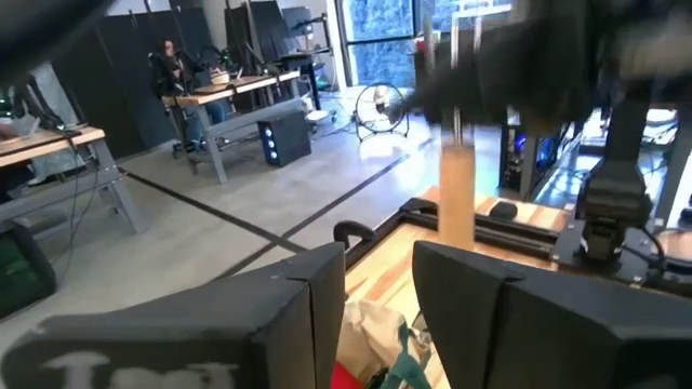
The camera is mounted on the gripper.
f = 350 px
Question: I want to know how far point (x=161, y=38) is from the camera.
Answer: 4.30 m

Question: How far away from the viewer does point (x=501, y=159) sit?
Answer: 2.53 m

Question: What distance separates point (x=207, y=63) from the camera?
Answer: 3.49 m

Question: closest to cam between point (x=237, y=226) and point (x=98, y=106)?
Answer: point (x=237, y=226)

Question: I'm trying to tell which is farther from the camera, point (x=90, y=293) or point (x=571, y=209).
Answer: point (x=90, y=293)

